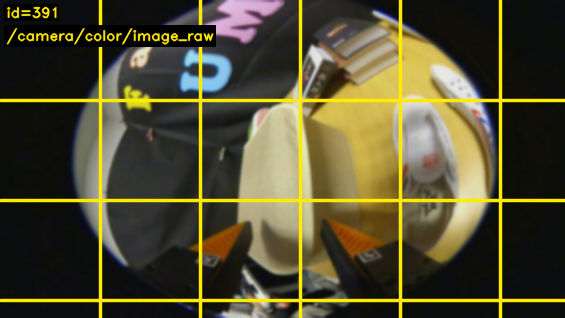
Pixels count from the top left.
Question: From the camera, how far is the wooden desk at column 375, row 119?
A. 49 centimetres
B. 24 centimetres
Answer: B

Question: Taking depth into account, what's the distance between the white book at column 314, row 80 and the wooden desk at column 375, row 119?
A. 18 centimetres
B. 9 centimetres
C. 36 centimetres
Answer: A

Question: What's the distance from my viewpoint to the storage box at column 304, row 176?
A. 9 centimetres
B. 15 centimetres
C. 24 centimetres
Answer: B

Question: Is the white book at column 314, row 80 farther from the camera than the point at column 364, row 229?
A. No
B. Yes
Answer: B

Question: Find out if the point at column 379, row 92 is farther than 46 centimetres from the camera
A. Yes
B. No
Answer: B

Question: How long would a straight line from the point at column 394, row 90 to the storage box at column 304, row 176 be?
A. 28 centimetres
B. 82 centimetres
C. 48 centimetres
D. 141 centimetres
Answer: A

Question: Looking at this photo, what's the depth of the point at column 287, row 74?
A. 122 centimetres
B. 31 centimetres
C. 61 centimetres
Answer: C

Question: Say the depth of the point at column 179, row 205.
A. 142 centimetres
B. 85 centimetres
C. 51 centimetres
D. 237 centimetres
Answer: B

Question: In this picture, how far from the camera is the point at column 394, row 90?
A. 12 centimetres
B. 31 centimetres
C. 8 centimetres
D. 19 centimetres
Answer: D

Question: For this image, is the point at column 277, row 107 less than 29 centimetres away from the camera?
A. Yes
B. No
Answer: A

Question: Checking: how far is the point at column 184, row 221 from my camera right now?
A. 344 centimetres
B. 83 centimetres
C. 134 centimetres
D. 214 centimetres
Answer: B

